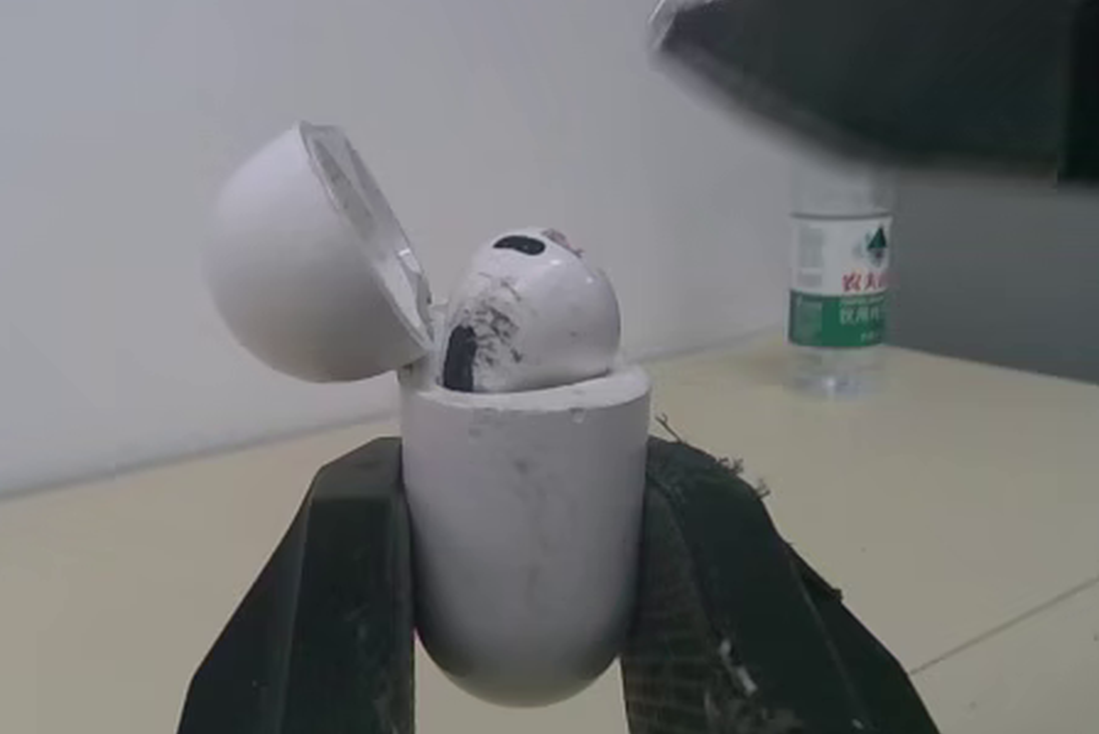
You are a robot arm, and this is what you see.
1. What width must the gripper clear to close on the lid at pixel (300, 251) (millimeters)?
16 millimeters
2. how far away is the lid at pixel (300, 251) from the camera in this shot
[millimeters]
72 millimeters
3. What's the z-distance of the white earbud case at pixel (523, 509) from the camera (millimeters)?
74 millimeters
4. Judging from the image, how far is the lid at pixel (300, 251) from the white earbud case at pixel (523, 509) (millimeters)?
26 millimeters
